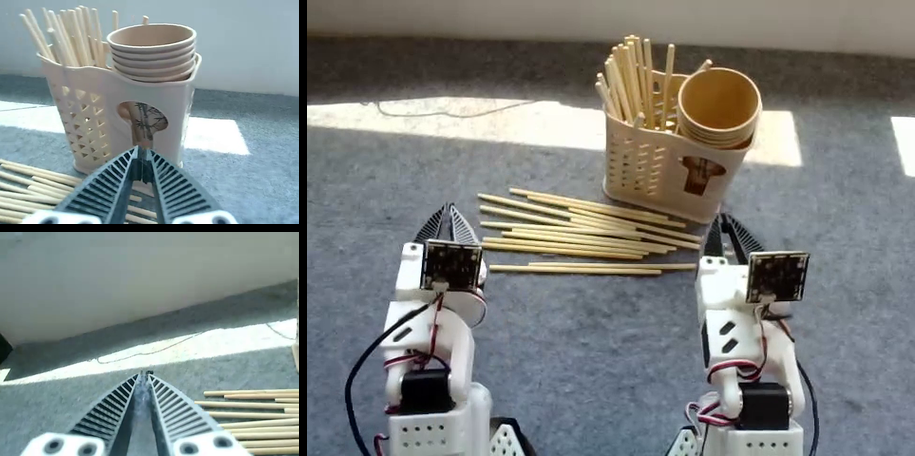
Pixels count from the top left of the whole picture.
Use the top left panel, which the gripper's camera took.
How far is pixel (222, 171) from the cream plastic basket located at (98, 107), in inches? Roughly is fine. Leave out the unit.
8
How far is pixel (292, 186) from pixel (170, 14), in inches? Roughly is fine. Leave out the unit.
14
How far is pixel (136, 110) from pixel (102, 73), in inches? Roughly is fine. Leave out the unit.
2
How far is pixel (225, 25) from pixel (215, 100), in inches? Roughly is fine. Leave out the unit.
6
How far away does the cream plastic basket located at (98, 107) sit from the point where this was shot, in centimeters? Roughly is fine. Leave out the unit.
20
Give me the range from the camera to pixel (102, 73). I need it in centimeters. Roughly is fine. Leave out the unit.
17
